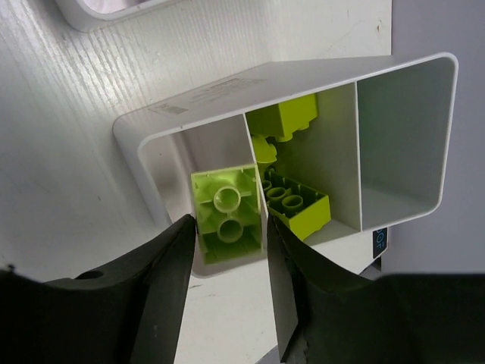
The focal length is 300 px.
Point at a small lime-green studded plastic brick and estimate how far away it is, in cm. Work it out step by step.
Position in the image: (226, 193)
Edges: (196, 218), (260, 210)
Apparent span = sqrt((260 - 196)**2 + (218 - 210)**2) = 64 px
True span ~ 3.0 cm
Depth = focal length * true span / apparent span = 300 * 3.0 / 64 = 14.1 cm
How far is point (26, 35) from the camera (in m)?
0.155
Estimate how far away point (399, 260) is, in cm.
46.0
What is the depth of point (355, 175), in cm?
16.5
